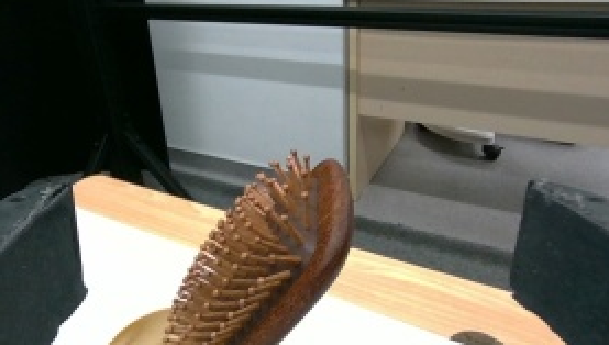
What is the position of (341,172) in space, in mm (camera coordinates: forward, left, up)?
(205, -15, 0)

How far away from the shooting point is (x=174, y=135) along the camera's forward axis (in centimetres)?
184.9

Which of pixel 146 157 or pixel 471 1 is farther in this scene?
pixel 146 157

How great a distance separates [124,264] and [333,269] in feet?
1.193

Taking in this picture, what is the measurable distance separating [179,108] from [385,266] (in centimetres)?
144.4

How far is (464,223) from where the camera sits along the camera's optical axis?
1550 millimetres

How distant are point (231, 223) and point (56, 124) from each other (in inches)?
57.81

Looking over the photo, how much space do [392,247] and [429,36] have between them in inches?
23.97

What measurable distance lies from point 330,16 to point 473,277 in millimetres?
794

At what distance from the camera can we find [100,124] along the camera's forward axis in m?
1.489

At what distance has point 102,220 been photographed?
0.537 metres

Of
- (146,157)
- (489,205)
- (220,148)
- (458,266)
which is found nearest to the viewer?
(458,266)

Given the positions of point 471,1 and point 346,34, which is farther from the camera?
point 346,34

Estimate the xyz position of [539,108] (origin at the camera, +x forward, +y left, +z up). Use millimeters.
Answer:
(1288, -595, 163)

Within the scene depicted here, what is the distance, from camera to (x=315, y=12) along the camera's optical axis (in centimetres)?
106.4

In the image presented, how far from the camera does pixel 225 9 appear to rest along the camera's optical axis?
1.158m

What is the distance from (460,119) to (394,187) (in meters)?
0.421

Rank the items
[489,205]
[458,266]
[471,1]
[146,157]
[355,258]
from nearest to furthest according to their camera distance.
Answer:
[355,258], [471,1], [458,266], [146,157], [489,205]

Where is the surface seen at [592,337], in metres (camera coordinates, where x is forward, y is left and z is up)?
(0.084, -0.047, -0.027)

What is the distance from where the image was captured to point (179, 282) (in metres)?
0.444

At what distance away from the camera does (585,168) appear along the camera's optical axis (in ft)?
5.905

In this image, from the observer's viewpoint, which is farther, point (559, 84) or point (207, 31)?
point (207, 31)

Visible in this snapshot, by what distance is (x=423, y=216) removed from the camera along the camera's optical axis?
5.215 ft
